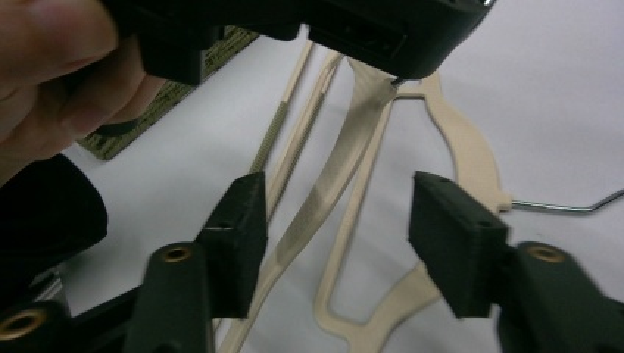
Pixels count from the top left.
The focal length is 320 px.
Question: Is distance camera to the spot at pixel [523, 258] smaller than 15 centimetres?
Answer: yes

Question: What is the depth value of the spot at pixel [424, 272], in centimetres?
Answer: roughly 13.8 centimetres

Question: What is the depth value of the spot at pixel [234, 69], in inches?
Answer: roughly 12.0 inches

